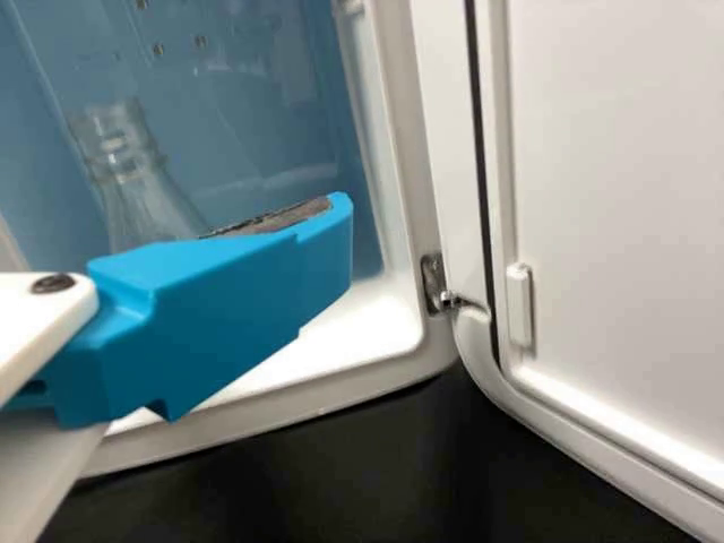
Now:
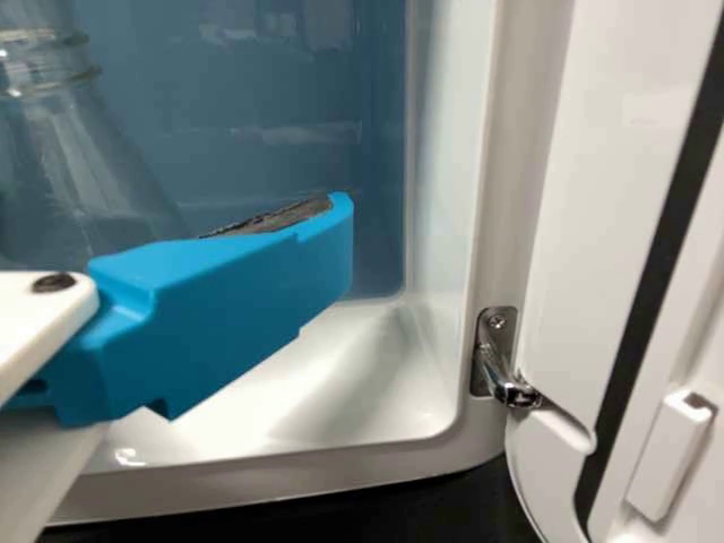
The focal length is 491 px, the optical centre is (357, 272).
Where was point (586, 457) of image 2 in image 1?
[489, 325]
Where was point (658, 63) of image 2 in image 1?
[458, 108]
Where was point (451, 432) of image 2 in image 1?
[422, 345]
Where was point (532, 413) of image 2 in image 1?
[460, 312]
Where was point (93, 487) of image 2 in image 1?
[199, 417]
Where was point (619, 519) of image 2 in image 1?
[511, 352]
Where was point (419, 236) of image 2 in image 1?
[385, 228]
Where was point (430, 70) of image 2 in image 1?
[367, 122]
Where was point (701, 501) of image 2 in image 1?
[543, 326]
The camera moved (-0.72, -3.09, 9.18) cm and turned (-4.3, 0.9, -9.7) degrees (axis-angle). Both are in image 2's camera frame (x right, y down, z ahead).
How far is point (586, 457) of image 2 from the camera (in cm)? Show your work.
Same point in image 1: (489, 325)
Lens distortion: small
Corrected for the turn = (489, 325) rotated by (4.3, -0.9, 9.7) degrees = (472, 309)
Disparity in y = 309 - 457 = -148 px
Pixels from centre = 309 - 272 = 37 px
Depth = (focal length * move down - pixels from centre * move ahead) / disparity = (491 * (-3.09) - 37 * 9.18) / (-148) = (-1517.19 - 339.66) / (-148) = -1856.85 / (-148) = 12.5 cm
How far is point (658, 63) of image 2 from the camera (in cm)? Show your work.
Same point in image 1: (458, 108)
Lens distortion: small
Corrected for the turn = (458, 108) rotated by (4.3, -0.9, 9.7) degrees = (483, 86)
Disparity in x = 483 - 658 = -175 px
Pixels from centre = 483 - 357 = 126 px
Depth = (focal length * move right - pixels from centre * move ahead) / disparity = (491 * (-0.72) - 126 * 9.18) / (-175) = (-353.52 - 1156.68) / (-175) = -1510.2 / (-175) = 8.6 cm
